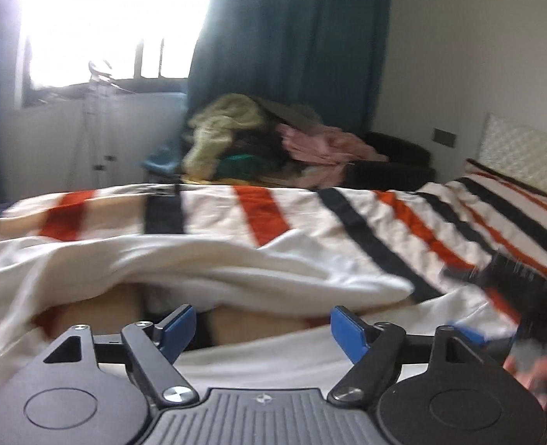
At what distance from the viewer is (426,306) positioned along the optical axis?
38.8 cm

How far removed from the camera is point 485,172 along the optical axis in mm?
1098

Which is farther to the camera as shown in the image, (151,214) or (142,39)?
(142,39)

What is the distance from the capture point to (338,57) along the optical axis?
1.786 m

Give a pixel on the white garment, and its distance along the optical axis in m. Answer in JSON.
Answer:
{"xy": [191, 257], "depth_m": 0.323}

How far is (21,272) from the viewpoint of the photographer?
0.239m

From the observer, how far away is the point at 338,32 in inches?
66.70

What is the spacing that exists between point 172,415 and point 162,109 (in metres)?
1.759

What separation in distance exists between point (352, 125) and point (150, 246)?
206.0 cm

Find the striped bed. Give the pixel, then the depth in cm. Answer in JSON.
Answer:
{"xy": [397, 211], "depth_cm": 74.4}

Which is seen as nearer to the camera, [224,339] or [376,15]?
[224,339]

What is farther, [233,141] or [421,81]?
[421,81]

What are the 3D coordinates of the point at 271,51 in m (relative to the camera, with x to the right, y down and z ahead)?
(-0.006, -1.072, 1.594)

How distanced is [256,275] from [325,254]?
208 mm

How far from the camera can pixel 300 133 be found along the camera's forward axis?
1481 millimetres

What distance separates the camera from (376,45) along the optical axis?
1828 mm

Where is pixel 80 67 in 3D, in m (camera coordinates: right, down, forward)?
(-1.205, -0.998, 1.329)

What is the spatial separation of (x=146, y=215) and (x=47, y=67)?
1668 mm

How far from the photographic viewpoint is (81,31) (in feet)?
4.023
